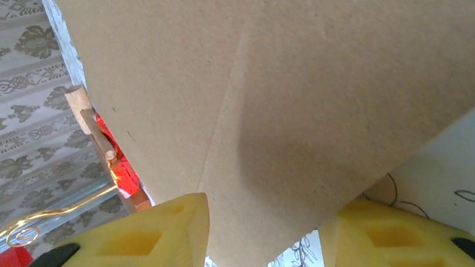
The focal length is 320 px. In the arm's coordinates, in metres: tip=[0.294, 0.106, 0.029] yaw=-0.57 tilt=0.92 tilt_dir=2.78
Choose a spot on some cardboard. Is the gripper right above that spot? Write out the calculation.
Cardboard: pixel (282, 16)
Going straight down, the gripper lands at: (285, 192)
Error right in the picture ≈ -0.008 m
Error up in the picture ≈ 0.054 m
Picture right, in the arm's axes = (cos(yaw), sin(yaw)) = (cos(-0.57), sin(-0.57)) = (0.842, -0.540)
Picture up, in the arm's axes = (-sin(yaw), cos(yaw)) = (0.540, 0.842)
Move = error right × picture right + error up × picture up = -0.008 × (0.842, -0.540) + 0.054 × (0.540, 0.842) = (0.022, 0.050) m
Target = tip + move = (0.294, 0.106) + (0.022, 0.050) = (0.316, 0.156) m
Distance to move = √(0.022² + 0.050²) = 0.055 m
Lined up (within 0.02 m)? 0.055 ≥ 0.02, so no
